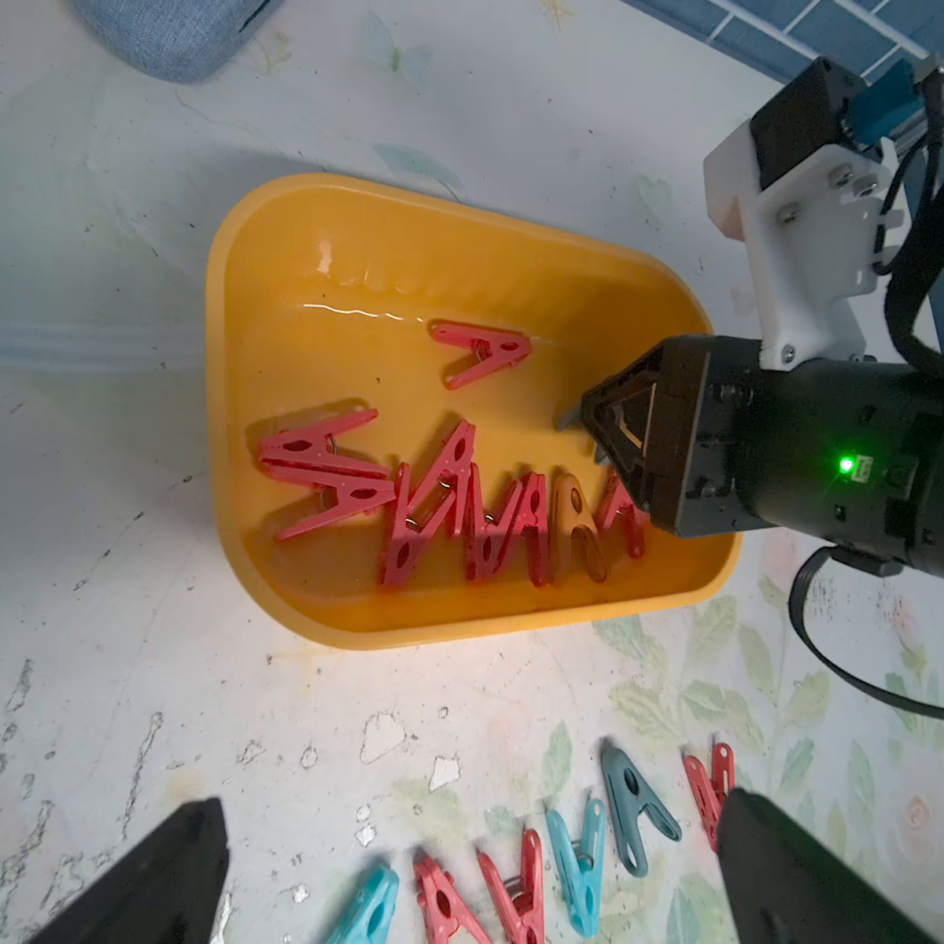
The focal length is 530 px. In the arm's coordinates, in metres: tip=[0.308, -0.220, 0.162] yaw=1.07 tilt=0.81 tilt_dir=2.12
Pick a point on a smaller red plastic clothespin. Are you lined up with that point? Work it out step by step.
Smaller red plastic clothespin: at (448, 916)
Where the gripper would land if lowered straight down: (308, 698)
Offset right in the image ≈ 0.062 m
Offset up in the image ≈ -0.087 m
Image right, in the arm's axes = (cos(yaw), sin(yaw)) = (cos(1.07), sin(1.07)) = (0.480, 0.877)
Image up, in the arm's axes = (-sin(yaw), cos(yaw)) = (-0.877, 0.480)
Move = offset right · image right + offset up · image up = 0.062 · (0.480, 0.877) + (-0.087) · (-0.877, 0.480) = (0.106, 0.013) m
Target = tip + move = (0.308, -0.220) + (0.106, 0.013) = (0.414, -0.207) m
Distance to move = √(0.106² + 0.013²) = 0.107 m
Lined up (within 0.02 m)? 0.107 ≥ 0.02, so no
